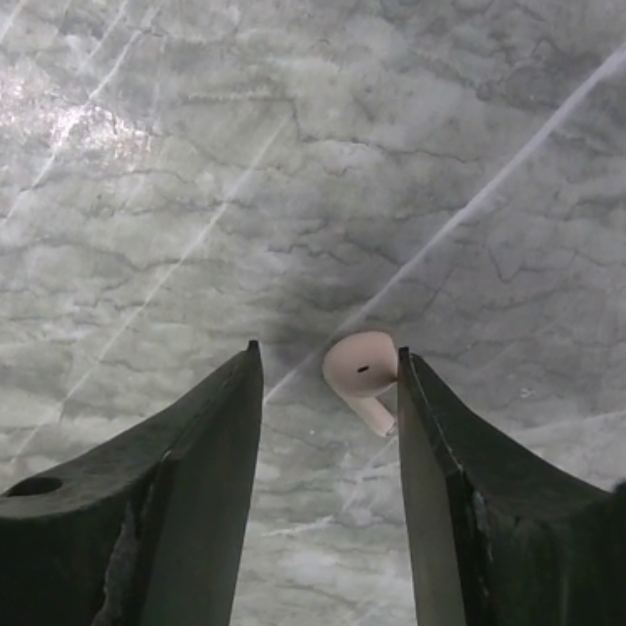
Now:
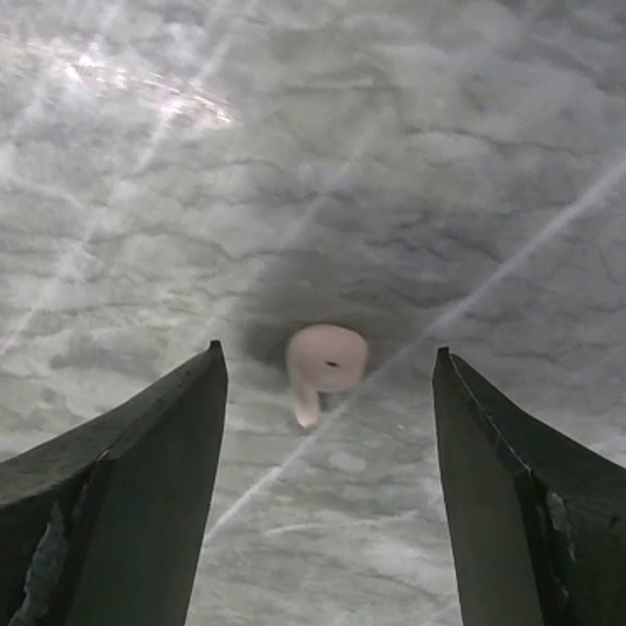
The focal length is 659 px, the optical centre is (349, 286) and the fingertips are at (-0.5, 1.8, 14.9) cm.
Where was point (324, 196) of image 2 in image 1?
[227, 204]
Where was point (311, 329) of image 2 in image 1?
[218, 337]
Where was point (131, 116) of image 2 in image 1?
[29, 126]
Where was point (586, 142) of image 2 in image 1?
[471, 149]
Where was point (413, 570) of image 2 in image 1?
[331, 578]
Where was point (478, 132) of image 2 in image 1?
[371, 141]
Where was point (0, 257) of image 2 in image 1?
out of view
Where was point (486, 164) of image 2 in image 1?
[381, 171]
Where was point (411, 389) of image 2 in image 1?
[320, 393]
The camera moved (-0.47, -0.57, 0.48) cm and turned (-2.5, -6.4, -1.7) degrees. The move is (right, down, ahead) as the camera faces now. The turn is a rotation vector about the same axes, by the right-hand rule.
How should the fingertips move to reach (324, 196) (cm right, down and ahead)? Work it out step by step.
Same point in image 1: (227, 204)
Lens distortion: small
Without the rotation = (227, 204) rotated by (2.5, 6.4, 1.7) degrees = (304, 173)
Parallax in y = 173 - 196 = -23 px
Pixels from centre = 173 - 286 = -113 px
Depth = (focal length * move down - pixels from centre * move ahead) / parallax = (659 * (-0.57) - (-113) * 0.48) / (-23) = (-375.63 - (-54.24)) / (-23) = -321.39 / (-23) = 14.0 cm
Right of the camera = (x - centre x) * depth / focal length = (324 - 349) * 14.0 / 659 = -0.5 cm
Down from the camera = (y - centre y) * depth / focal length = (196 - 286) * 14.0 / 659 = -1.9 cm
Offset = (right, down, depth) - fingertips = (-0.5, -1.9, 14.0) - (-0.5, 1.8, 14.9) = (0.0, -3.7, -0.9) cm
Between the fingers? no
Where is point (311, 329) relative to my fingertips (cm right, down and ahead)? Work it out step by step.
Same point in image 1: (218, 337)
Lens distortion: small
Without the rotation = (218, 337) rotated by (2.5, 6.4, 1.7) degrees = (292, 305)
Parallax in y = 305 - 329 = -24 px
Pixels from centre = 305 - 286 = 19 px
Depth = (focal length * move down - pixels from centre * move ahead) / parallax = (659 * (-0.57) - 19 * 0.48) / (-24) = (-375.63 - 9.12) / (-24) = -384.75 / (-24) = 16.0 cm
Right of the camera = (x - centre x) * depth / focal length = (311 - 349) * 16.0 / 659 = -0.9 cm
Down from the camera = (y - centre y) * depth / focal length = (329 - 286) * 16.0 / 659 = 1.0 cm
Offset = (right, down, depth) - fingertips = (-0.9, 1.0, 16.0) - (-0.5, 1.8, 14.9) = (-0.4, -0.8, 1.1) cm
Between the fingers? maybe
